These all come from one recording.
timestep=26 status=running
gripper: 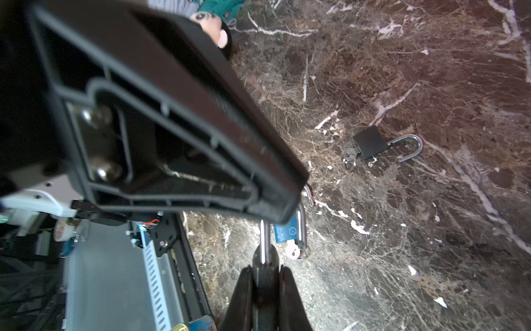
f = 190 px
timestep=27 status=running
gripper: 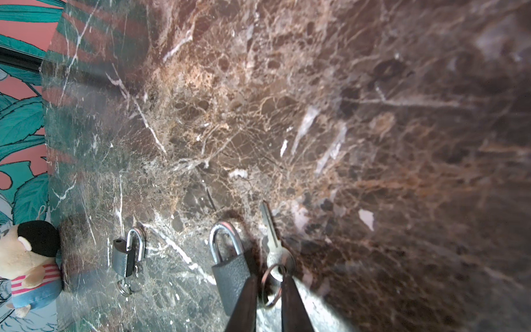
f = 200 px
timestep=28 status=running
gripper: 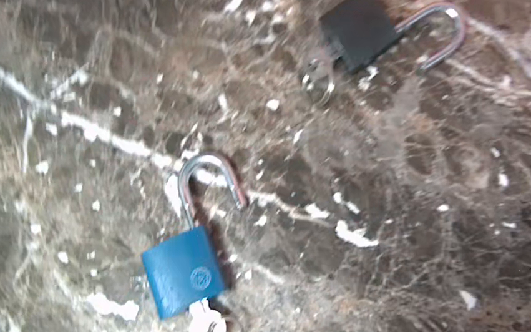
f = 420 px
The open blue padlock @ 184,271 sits 0.205 m from the camera.
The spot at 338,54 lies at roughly 0.225 m from the camera.
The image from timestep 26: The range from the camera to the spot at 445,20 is 0.229 m.
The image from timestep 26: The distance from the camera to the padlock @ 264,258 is 0.083 m.
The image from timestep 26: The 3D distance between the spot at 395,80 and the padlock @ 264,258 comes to 0.276 m.
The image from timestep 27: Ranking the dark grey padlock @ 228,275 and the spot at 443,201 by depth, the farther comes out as the dark grey padlock @ 228,275.
